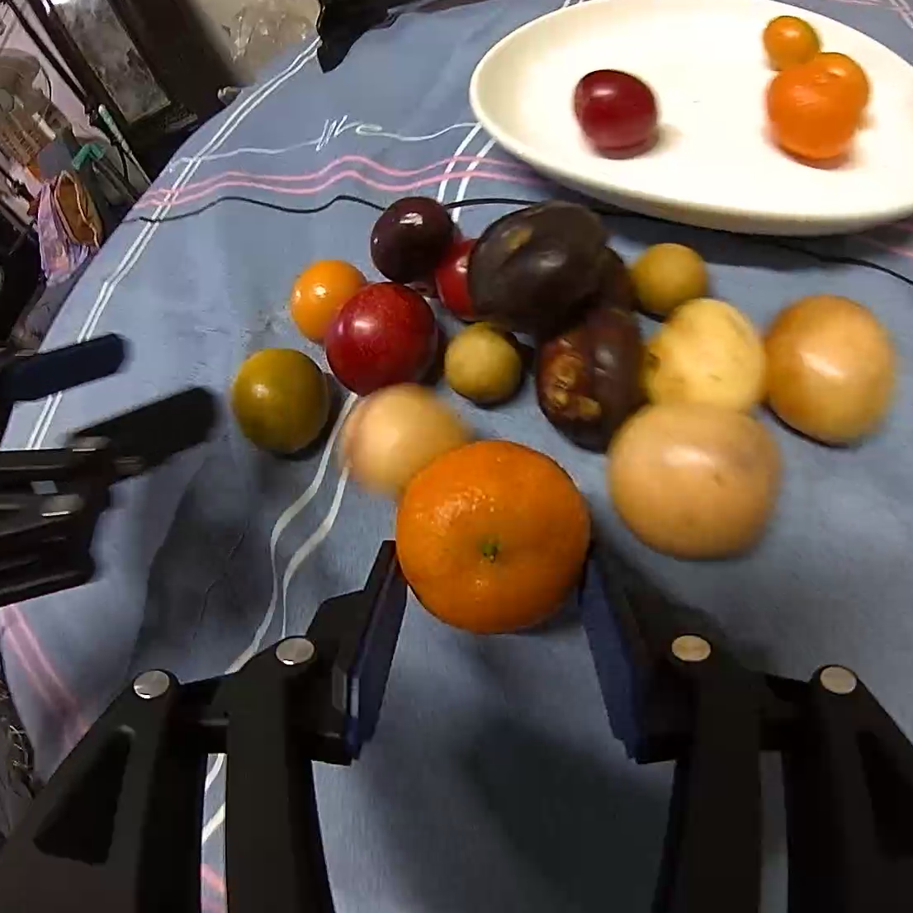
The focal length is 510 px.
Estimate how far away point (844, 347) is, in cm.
11.5
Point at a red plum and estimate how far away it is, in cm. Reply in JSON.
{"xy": [616, 111], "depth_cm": 18.1}
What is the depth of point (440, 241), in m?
0.17
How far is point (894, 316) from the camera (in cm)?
13.8
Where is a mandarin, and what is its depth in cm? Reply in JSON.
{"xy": [492, 535], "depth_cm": 9.9}
